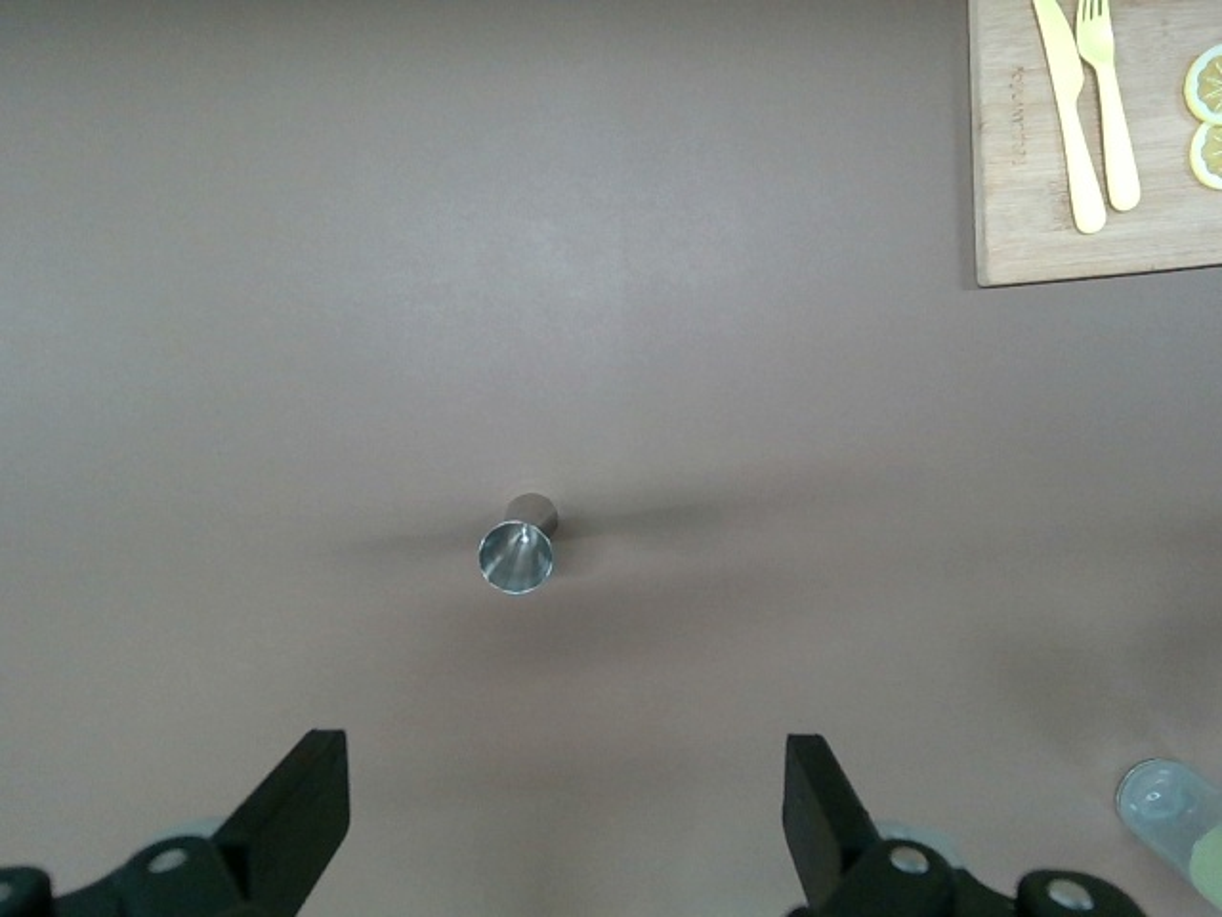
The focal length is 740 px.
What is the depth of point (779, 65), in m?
0.537
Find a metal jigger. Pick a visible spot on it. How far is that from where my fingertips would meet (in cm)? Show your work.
Where the fingertips would meet: at (571, 746), depth ≈ 16.4 cm
Metal jigger: at (516, 553), depth ≈ 48.4 cm
Forward = object depth - fingertip depth = 48.4 - 16.4 = 32.0 cm
Right of the fingertips ≈ -5.6 cm
Down from the fingertips ≈ -0.6 cm
Distance = √(forward² + right² + down²) = √(32.0² + (-5.6)² + (-0.6)²) = 32.5 cm
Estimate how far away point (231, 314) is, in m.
0.553
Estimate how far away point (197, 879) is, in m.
0.100
